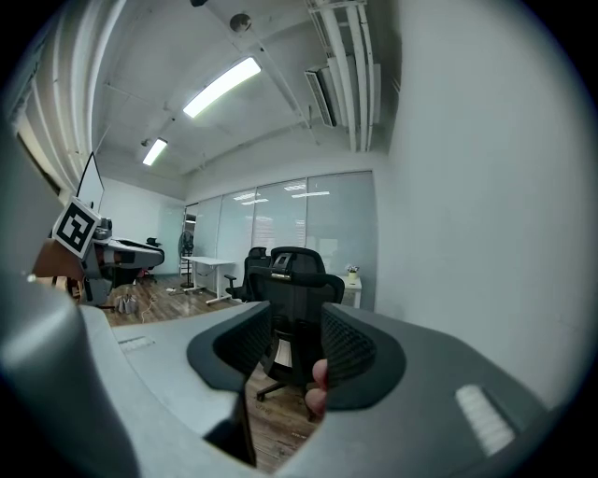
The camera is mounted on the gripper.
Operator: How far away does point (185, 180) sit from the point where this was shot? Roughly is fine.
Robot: 389 centimeters
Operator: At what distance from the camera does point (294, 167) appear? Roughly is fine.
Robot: 241 centimeters
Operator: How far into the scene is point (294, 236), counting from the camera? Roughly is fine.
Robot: 231 centimeters
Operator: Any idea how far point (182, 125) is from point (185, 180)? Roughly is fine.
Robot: 247 centimeters
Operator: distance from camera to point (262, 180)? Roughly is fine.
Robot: 268 centimeters
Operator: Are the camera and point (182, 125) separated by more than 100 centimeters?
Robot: yep
